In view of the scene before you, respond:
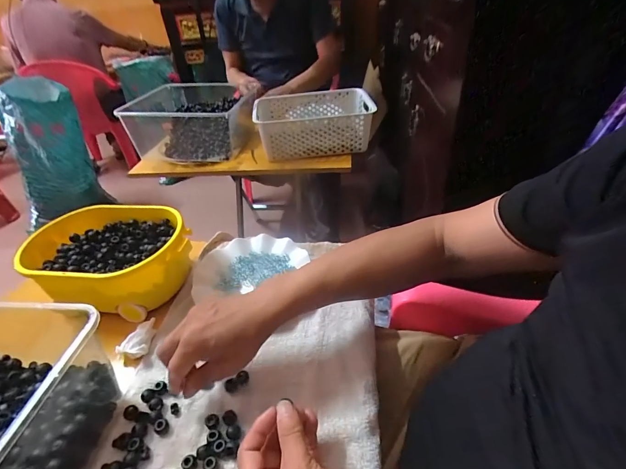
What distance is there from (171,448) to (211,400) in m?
0.06

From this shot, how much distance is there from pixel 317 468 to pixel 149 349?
0.950ft

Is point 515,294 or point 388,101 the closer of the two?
point 515,294

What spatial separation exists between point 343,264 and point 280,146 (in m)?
0.55

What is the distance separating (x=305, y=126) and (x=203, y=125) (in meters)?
0.33

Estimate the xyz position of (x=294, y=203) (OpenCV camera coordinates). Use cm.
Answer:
(-6.6, -11.0, 122.5)

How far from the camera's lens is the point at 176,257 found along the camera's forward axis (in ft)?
1.59

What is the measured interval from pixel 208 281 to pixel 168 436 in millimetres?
218

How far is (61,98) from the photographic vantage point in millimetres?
1291

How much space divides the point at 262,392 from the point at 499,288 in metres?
0.38

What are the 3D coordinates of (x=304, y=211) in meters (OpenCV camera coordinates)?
(-0.030, -0.083, 1.241)

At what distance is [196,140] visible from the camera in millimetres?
1034

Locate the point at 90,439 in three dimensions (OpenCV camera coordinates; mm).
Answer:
(-239, 220, 370)

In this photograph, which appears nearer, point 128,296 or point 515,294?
point 128,296

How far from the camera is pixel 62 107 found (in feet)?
4.16

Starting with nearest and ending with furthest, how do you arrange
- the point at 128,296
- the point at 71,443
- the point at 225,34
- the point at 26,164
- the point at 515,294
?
the point at 71,443 → the point at 128,296 → the point at 515,294 → the point at 225,34 → the point at 26,164

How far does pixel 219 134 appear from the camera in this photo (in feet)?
3.32

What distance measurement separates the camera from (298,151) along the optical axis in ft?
2.93

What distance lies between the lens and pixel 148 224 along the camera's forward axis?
0.56m

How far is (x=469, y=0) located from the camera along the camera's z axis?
0.63m

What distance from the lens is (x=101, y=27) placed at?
1627 millimetres

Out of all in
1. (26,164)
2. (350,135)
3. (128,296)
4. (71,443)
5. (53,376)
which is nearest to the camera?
(53,376)
